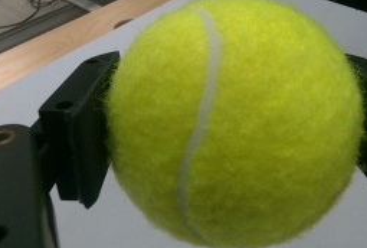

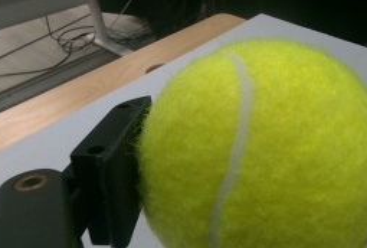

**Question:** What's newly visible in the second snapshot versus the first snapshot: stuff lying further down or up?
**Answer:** up

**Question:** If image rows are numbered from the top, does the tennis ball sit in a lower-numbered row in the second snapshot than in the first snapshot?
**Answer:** no

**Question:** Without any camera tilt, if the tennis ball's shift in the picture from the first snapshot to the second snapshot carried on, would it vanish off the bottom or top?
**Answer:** bottom

